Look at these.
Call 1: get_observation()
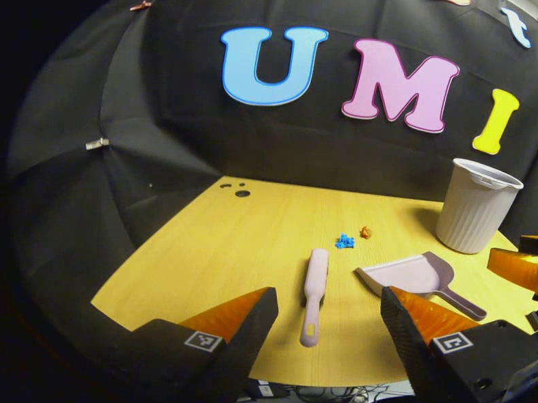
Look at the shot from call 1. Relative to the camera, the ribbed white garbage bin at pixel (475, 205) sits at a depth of 36cm.
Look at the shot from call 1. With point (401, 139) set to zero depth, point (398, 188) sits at 13cm.
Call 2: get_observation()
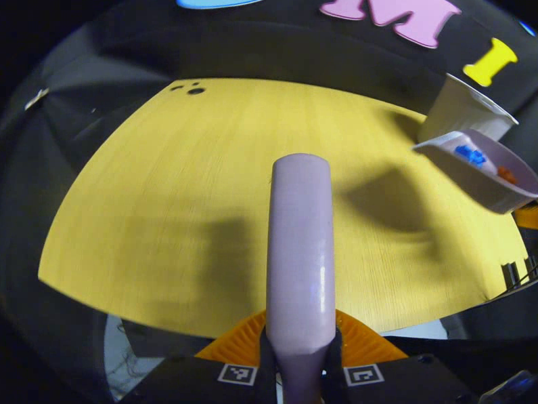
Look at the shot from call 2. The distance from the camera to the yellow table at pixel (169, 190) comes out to 30cm.
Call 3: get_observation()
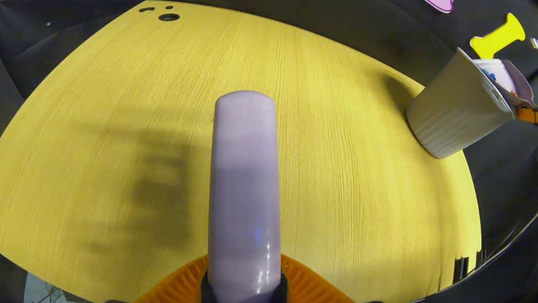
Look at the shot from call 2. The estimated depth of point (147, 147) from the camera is 36cm.
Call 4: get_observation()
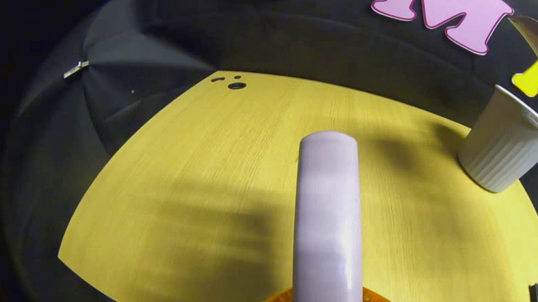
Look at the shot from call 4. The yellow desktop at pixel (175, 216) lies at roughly 29cm from the camera.
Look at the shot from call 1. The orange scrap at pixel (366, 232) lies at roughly 54cm from the camera.
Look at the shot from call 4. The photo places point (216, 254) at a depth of 24cm.
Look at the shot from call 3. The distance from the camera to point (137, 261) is 18cm.
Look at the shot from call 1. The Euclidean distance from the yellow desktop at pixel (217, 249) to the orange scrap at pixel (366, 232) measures 39cm.
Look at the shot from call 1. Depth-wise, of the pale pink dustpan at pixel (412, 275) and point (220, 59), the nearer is the pale pink dustpan at pixel (412, 275).
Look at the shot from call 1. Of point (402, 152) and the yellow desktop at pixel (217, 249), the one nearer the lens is the yellow desktop at pixel (217, 249).
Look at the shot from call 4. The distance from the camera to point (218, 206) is 30cm.
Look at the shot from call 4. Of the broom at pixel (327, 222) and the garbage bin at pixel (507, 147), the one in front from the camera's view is the broom.
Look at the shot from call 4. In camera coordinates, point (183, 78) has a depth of 69cm.
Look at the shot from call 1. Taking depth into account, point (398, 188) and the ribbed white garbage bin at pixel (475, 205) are 37cm apart.
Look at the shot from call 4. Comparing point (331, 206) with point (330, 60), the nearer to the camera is point (331, 206).
